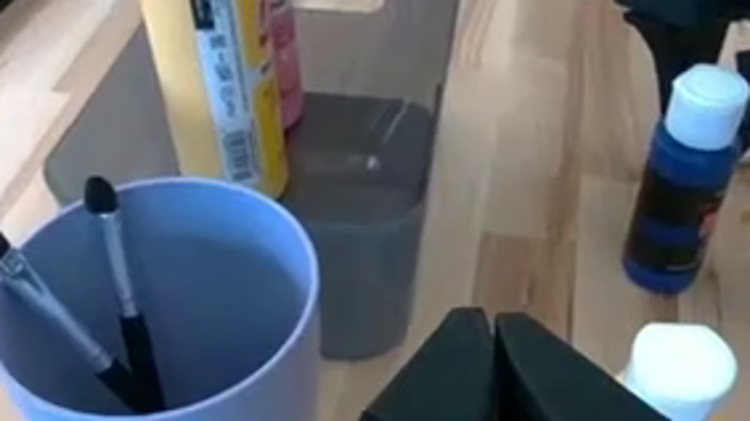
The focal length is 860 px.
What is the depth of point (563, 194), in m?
0.424
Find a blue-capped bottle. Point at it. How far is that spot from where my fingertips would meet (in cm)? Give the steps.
Where the fingertips would meet: pixel (492, 366), depth ~ 11.0 cm
Blue-capped bottle: pixel (690, 178), depth ~ 33.2 cm
Ahead = object depth - fingertip depth = 33.2 - 11.0 = 22.2 cm
Right of the fingertips ~ 9.7 cm
Down from the fingertips ~ -3.4 cm
Straight-line distance = sqrt(ahead**2 + right**2 + down**2) = sqrt(22.2**2 + 9.7**2 + (-3.4)**2) = 24.5 cm
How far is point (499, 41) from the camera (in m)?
0.527
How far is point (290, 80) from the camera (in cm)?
44.2
